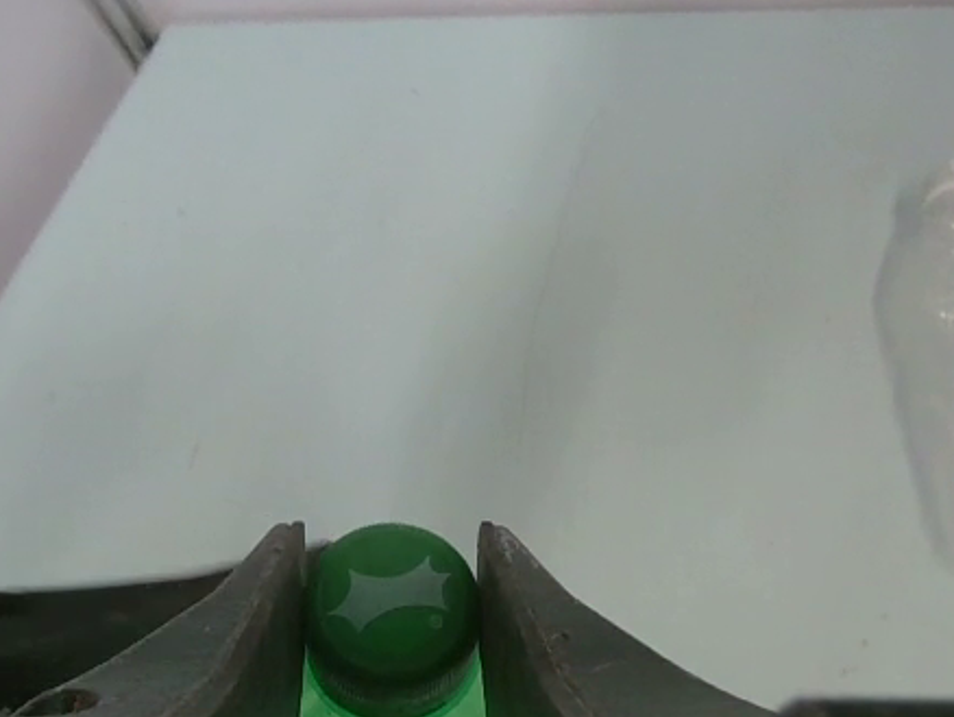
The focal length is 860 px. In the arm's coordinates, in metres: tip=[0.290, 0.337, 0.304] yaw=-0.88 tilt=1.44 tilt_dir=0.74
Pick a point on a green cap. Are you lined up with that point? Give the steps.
Green cap: pixel (393, 589)
Spot straight below the gripper: (392, 548)
Error right in the picture ≈ 0.006 m
Error up in the picture ≈ -0.014 m
Picture right, in the arm's axes = (cos(yaw), sin(yaw)) = (cos(-0.88), sin(-0.88)) = (0.637, -0.771)
Picture up, in the arm's axes = (-sin(yaw), cos(yaw)) = (0.771, 0.637)
Move = error right · picture right + error up · picture up = 0.006 · (0.637, -0.771) + (-0.014) · (0.771, 0.637) = (-0.007, -0.014) m
New position = tip + move = (0.290, 0.337) + (-0.007, -0.014) = (0.283, 0.323) m
Distance to move = √((-0.007)² + (-0.014)²) = 0.016 m
Lined up (within 0.02 m)? 0.016 < 0.02, so yes
